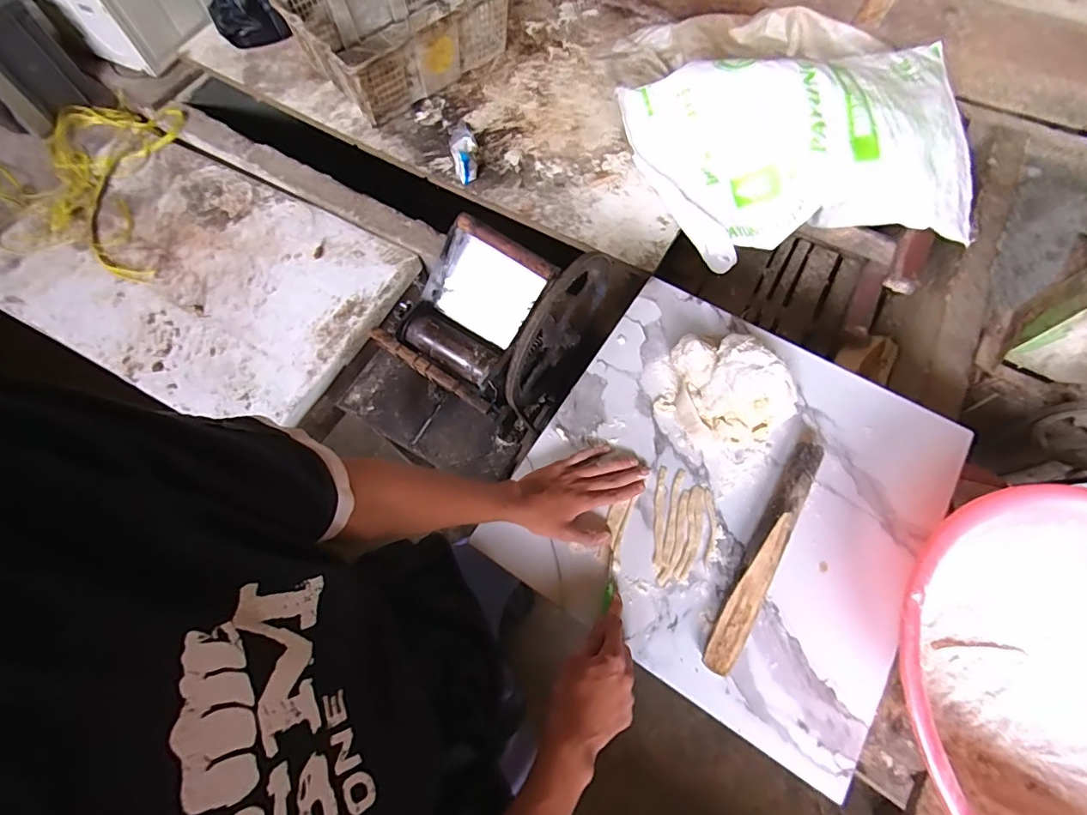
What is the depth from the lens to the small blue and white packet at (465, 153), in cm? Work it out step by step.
Edge pixels: (457, 123), (472, 182)
Real size across the view ≈ 13.5 cm
Apparent size = sqrt((472 - 457)^2 + (182 - 123)^2) = 61 px
Focal length ≈ 490 px
Distance = focal length * real size / apparent size = 490 * 13.5 / 61 = 108.4 cm
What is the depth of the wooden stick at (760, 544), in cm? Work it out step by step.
Edge pixels: (813, 441), (713, 673)
Real size across the view ≈ 30.8 cm
Apparent size = sqrt((813 - 713)^2 + (673 - 441)^2) = 253 px
Distance = focal length * real size / apparent size = 490 * 30.8 / 253 = 59.7 cm
